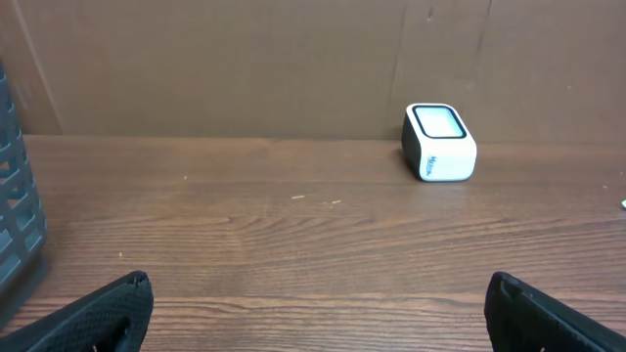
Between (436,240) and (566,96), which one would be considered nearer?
(436,240)

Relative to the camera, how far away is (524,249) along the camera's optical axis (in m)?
0.369

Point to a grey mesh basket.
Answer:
[15, 225]

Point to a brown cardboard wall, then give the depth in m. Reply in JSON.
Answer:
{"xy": [245, 59], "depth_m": 0.566}

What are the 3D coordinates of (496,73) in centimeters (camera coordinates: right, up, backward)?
(33.8, 19.3, -58.7)

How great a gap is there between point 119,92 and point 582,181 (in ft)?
2.724

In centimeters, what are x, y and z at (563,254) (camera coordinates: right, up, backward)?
(28.9, -9.0, -36.5)

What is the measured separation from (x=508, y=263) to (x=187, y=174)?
44.7cm

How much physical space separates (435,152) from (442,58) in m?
0.208

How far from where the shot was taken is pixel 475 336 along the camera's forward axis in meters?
0.270

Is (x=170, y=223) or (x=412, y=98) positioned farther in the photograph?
(x=412, y=98)

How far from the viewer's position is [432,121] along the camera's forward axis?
51.3cm

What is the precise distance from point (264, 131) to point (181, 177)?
0.671 feet

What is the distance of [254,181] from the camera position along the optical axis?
481mm

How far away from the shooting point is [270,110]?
0.614 metres

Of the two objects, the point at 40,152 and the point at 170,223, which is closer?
the point at 170,223

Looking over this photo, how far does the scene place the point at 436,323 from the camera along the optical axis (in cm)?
28.1

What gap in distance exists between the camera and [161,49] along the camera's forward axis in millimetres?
557

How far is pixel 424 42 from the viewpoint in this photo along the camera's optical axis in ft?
1.829
